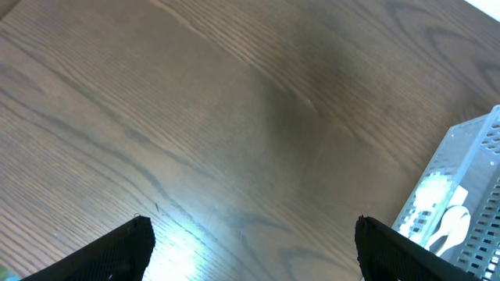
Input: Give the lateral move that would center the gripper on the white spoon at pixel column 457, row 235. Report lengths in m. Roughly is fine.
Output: right 0.31
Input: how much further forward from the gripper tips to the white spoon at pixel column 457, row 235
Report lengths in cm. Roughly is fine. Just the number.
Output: 21
